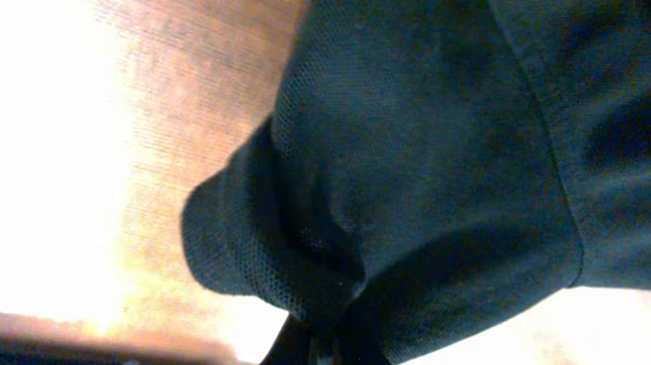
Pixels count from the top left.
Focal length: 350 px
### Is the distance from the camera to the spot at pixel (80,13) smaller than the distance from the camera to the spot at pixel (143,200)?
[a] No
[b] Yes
b

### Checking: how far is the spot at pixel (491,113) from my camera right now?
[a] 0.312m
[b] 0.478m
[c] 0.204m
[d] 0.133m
d

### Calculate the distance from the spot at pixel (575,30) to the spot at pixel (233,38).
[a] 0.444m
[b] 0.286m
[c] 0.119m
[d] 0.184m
c

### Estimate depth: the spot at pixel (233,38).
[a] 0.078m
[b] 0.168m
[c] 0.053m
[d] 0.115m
d

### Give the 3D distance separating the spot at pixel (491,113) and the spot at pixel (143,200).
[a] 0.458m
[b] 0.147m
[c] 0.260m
b

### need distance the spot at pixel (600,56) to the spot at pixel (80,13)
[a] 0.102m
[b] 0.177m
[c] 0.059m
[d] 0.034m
b

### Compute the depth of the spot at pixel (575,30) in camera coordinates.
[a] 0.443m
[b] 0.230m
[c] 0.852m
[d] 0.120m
d

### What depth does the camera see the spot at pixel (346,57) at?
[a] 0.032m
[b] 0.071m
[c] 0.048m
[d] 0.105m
d

